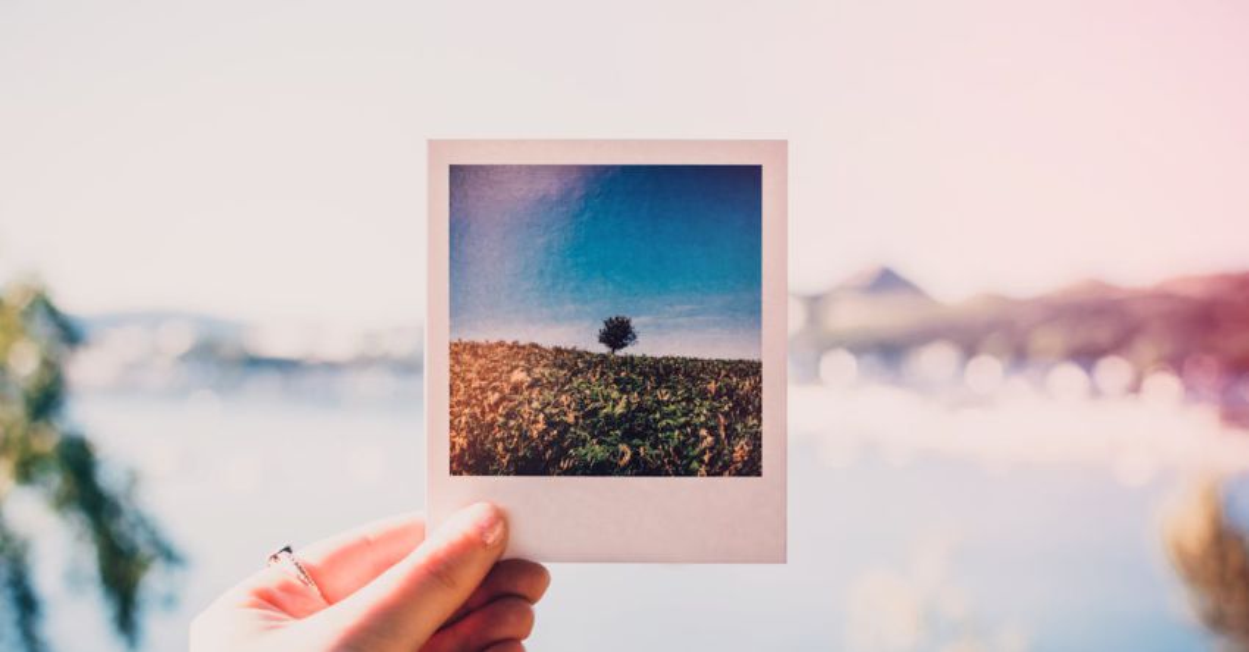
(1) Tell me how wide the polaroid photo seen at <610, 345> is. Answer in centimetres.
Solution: 9.3 centimeters
